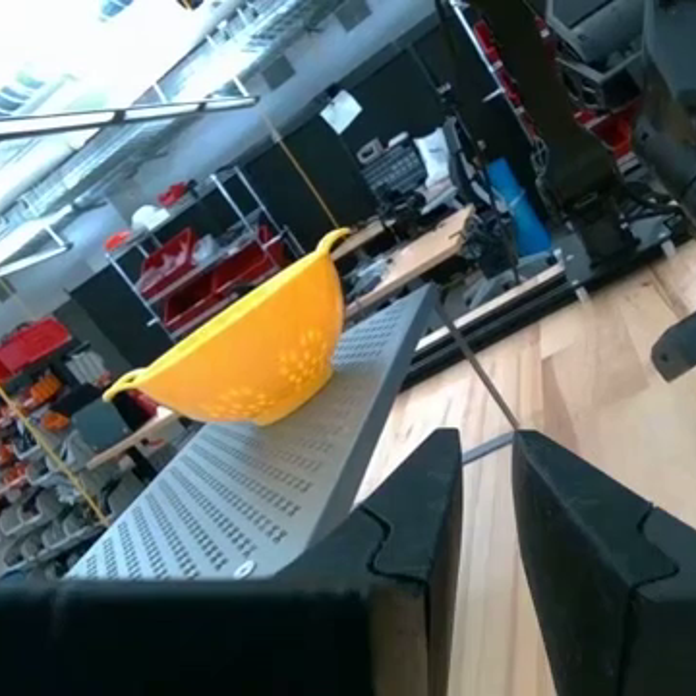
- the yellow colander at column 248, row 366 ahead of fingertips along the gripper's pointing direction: 239 mm.
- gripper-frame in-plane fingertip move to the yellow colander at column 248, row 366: 117 mm to the left / 74 mm down.
